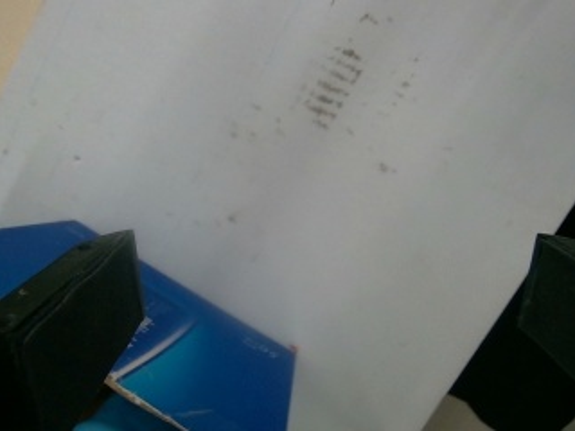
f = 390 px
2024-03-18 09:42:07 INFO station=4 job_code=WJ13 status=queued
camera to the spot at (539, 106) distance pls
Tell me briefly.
The spot at (539, 106) is at a depth of 336 mm.

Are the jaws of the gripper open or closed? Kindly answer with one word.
Open

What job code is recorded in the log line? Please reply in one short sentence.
The recorded job code is WJ13.

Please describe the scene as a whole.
The photograph shows a pale, flat surface with dark scuff marks and scattered specks. A blue item with printed markings and lighter blue areas lies at the lower left. Two dark gripper jaws appear at the left and right edges of the view.

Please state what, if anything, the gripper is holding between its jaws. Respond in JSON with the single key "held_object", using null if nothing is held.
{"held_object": null}

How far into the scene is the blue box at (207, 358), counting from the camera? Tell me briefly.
The blue box at (207, 358) appears at a camera distance of 275 mm.

